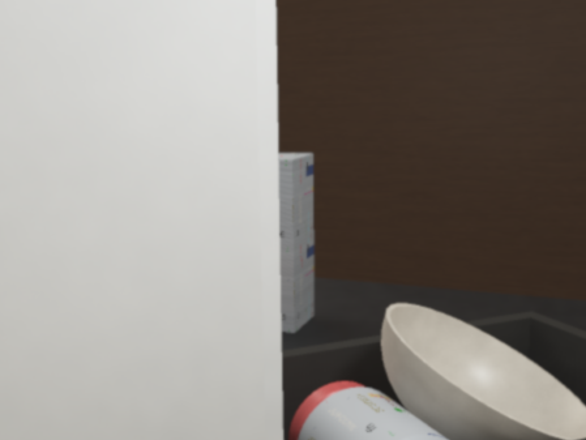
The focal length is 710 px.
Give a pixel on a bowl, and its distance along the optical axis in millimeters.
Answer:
[480, 377], 526 millimeters

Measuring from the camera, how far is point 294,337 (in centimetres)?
78.2

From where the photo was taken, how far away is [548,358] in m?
0.600

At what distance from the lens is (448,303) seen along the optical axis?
90.7cm

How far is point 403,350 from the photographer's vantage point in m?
0.431

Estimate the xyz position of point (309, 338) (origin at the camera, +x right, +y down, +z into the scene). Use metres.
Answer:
(0.017, 0.130, 0.778)

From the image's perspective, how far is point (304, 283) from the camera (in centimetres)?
81.8

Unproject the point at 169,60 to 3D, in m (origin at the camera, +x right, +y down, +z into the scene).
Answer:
(-0.039, -0.050, 0.221)

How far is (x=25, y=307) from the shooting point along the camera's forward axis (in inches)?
8.32

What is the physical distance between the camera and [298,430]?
0.454 m

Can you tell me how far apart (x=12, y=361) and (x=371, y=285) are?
2.636ft

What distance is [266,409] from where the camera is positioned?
0.859 ft
